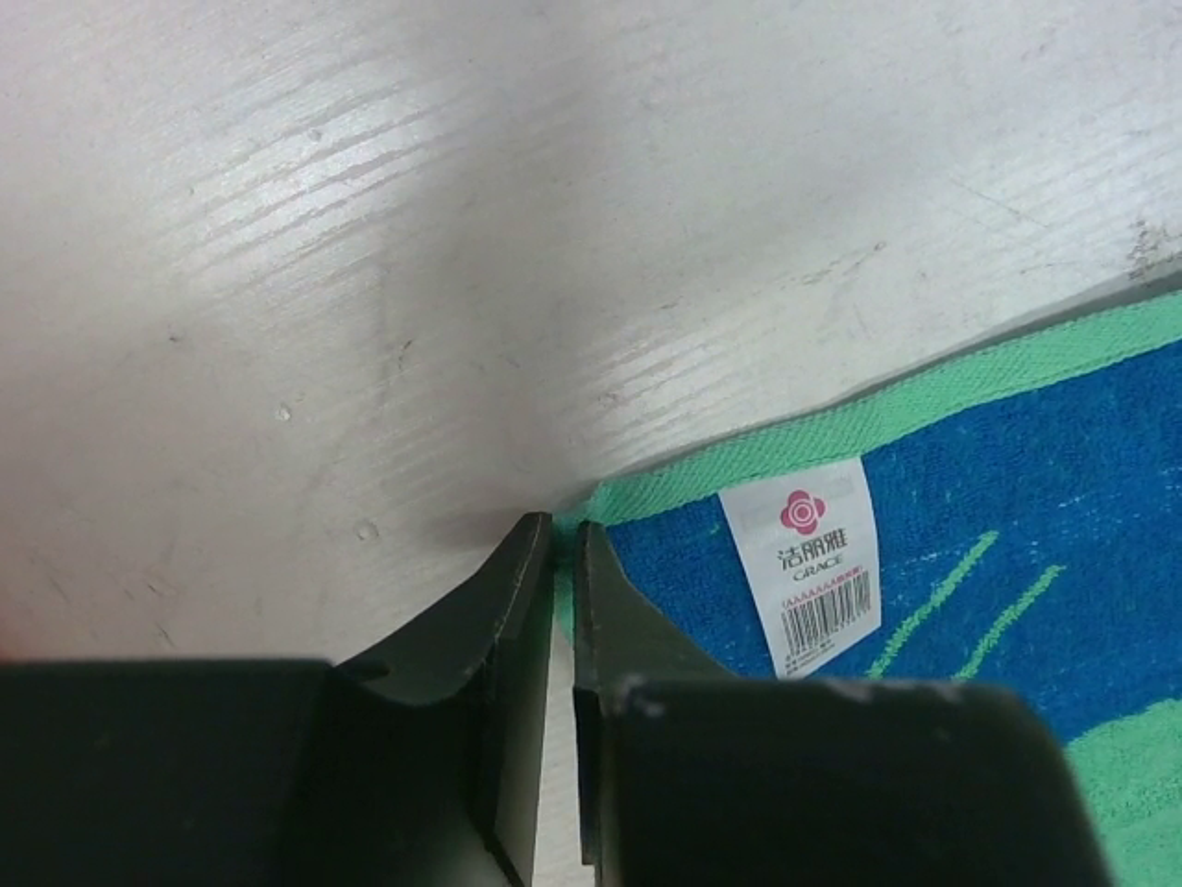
### Find the true width of the small white tag. (Unit: cm)
3 cm

### Tell me the distance from the viewpoint to the small white tag. (Unit: cm)
15 cm

